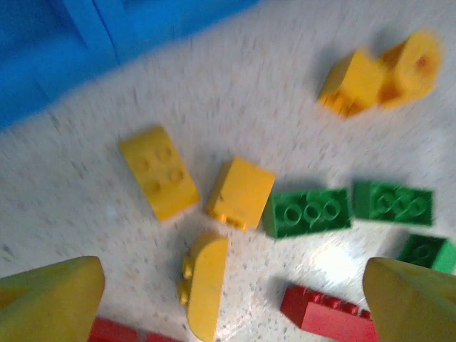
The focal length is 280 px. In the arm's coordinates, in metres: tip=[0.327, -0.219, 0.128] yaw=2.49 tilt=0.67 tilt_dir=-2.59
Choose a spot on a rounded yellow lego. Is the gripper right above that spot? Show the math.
Rounded yellow lego: at (205, 286)
Spot straight below the gripper: (189, 240)
Gap right in the image ≈ 0.007 m
Gap up in the image ≈ -0.025 m
Image right, in the arm's axes = (cos(yaw), sin(yaw)) = (cos(2.49), sin(2.49)) = (-0.795, 0.606)
Image up, in the arm's axes = (-sin(yaw), cos(yaw)) = (-0.606, -0.795)
Move = gap right × image right + gap up × image up = 0.007 × (-0.795, 0.606) + (-0.025) × (-0.606, -0.795) = (0.010, 0.024) m
New position = tip + move = (0.327, -0.219) + (0.010, 0.024) = (0.337, -0.195) m
Distance to move = √(0.010² + 0.024²) = 0.026 m
Lined up (within 0.02 m)? 0.026 ≥ 0.02, so no
